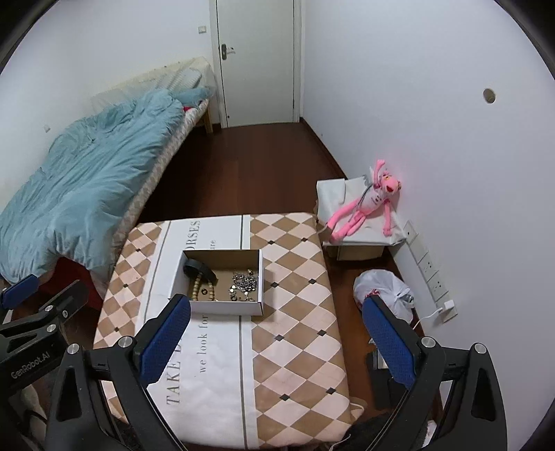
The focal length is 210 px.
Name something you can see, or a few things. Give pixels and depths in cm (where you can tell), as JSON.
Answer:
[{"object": "checkered cloth", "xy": [298, 333], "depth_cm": 38.1}, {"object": "open cardboard box", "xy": [260, 278], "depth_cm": 38.7}, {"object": "black bangle", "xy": [198, 268]}, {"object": "beige bead bracelet", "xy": [196, 290]}, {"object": "pink plush toy", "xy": [364, 205], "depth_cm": 89.3}, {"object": "white plastic bag", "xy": [383, 291]}]

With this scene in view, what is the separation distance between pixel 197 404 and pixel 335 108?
167.3 centimetres

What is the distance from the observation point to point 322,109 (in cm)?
154.3

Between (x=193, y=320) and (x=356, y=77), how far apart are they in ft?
4.335

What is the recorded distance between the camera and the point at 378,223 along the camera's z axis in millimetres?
899

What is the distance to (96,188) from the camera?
1.636 ft

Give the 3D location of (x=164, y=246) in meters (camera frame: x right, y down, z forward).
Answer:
(-0.304, 0.029, 0.526)

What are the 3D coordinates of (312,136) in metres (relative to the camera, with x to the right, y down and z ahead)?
(0.365, -0.983, 1.946)

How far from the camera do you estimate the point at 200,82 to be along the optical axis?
5.361 feet

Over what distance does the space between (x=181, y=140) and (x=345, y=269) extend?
3.981 feet

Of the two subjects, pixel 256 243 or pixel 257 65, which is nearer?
pixel 256 243

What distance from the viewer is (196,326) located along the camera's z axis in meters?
0.387

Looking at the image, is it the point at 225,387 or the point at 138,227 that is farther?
the point at 138,227

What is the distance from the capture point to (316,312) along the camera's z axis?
0.407 metres

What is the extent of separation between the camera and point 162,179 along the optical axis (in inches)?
60.46

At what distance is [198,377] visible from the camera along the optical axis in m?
0.317

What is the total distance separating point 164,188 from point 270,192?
81.9cm

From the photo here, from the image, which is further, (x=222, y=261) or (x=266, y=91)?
(x=266, y=91)
